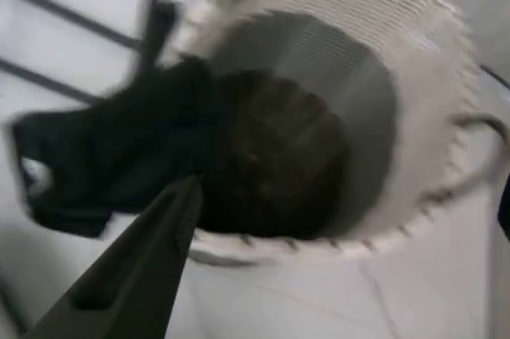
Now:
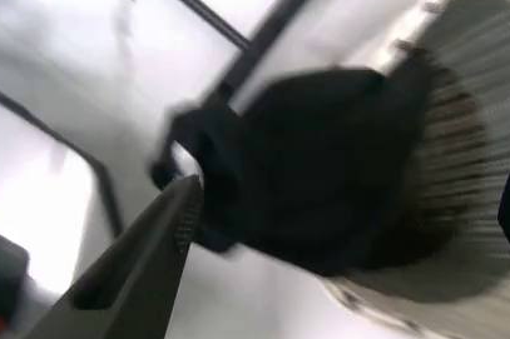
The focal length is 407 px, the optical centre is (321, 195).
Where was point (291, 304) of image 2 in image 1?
[220, 327]
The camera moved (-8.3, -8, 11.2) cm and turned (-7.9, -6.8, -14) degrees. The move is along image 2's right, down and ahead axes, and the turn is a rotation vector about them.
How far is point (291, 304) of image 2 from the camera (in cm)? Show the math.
Match in image 1: (220, 327)
Lens distortion: small
Without the rotation = (220, 327) rotated by (7.9, 6.8, 14) degrees = (251, 245)
Disparity in y = 245 - 304 = -59 px
Pixels from centre = 245 - 195 = 50 px
Depth = (focal length × move down - pixels from centre × move ahead) / disparity = (407 × (-8) - 50 × 11.2) / (-59) = (-3256 - 560) / (-59) = -3816 / (-59) = 64.7 cm
